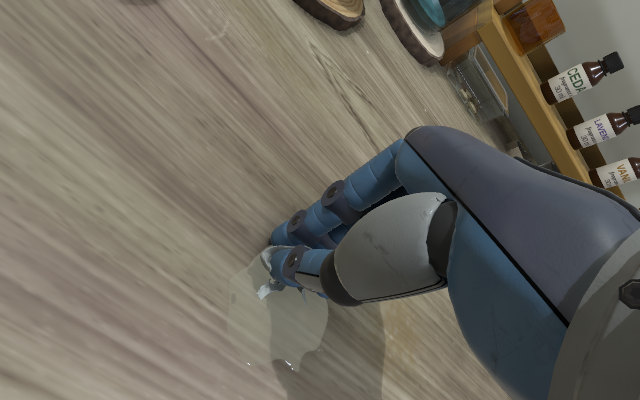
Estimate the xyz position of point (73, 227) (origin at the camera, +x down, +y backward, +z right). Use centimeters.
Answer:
(0.9, -10.8, -7.7)

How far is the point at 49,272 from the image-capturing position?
0.329 feet

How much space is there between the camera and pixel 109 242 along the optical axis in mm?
114

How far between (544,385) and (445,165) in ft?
0.172

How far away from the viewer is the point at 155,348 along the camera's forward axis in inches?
4.43

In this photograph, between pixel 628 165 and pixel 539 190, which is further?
pixel 628 165

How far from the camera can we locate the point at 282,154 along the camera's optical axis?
0.184 meters

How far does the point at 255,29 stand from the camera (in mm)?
203

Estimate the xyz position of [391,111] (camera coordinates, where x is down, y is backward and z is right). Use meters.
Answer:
(-0.075, -0.293, 0.061)

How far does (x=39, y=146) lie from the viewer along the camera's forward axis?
0.109 m

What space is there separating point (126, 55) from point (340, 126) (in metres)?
0.130

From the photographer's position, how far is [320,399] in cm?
14.9

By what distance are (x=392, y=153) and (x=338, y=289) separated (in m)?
0.052

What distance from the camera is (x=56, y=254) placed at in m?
0.103

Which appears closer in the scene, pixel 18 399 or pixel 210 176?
pixel 18 399

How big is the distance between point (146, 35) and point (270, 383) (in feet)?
0.509

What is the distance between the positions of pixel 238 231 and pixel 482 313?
10.8 cm

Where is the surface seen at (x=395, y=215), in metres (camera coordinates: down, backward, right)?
(0.004, -0.084, 0.018)

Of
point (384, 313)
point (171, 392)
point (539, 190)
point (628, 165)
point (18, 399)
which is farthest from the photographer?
point (628, 165)

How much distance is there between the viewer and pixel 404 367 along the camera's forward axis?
0.195m

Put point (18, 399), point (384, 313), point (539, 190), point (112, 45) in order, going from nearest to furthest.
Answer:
point (539, 190) → point (18, 399) → point (112, 45) → point (384, 313)

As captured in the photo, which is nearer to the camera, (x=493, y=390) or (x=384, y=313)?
(x=384, y=313)

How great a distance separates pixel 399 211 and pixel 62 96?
0.120m
